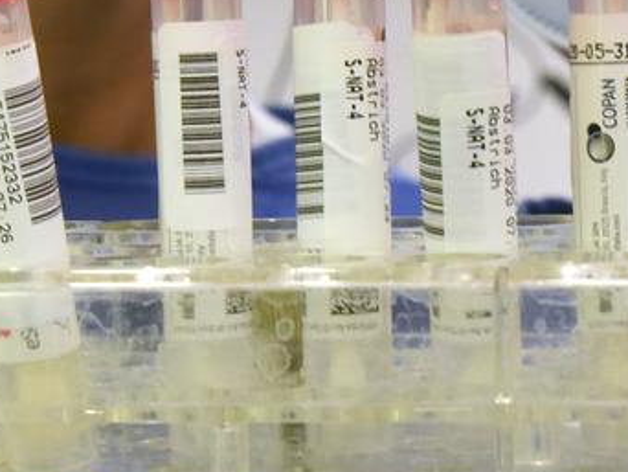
dist the test tube at pixel <0, 177> to the barcode label at pixel <202, 140> = 3 cm.
line length the spot at <515, 360> to the spot at <617, 307> = 2 cm.
camera-to-test tube at pixel <0, 177> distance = 38 cm.
measured distance the spot at <39, 173> to the spot at <158, 342> = 3 cm.
